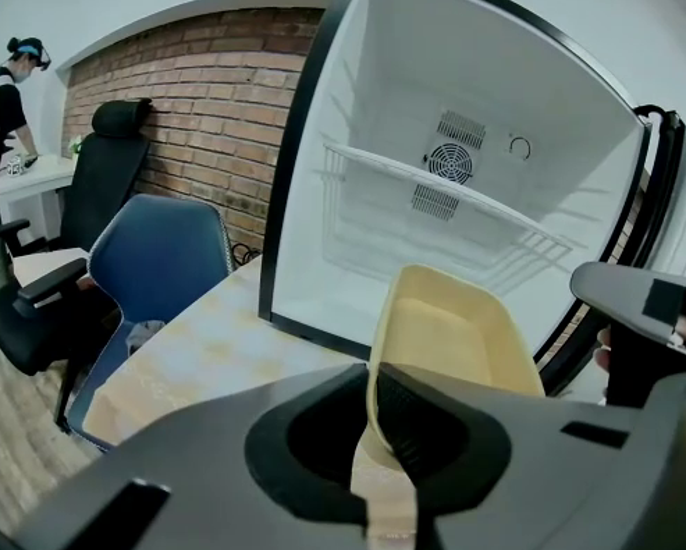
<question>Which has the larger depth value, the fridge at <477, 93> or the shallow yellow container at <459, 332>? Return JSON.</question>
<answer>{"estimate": "fridge"}</answer>
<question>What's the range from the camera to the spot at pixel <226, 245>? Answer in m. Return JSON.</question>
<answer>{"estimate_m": 0.549}</answer>
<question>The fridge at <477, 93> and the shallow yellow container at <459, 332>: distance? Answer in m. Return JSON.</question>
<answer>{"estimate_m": 0.396}</answer>
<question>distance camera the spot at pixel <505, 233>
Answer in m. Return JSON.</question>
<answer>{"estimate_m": 0.359}</answer>
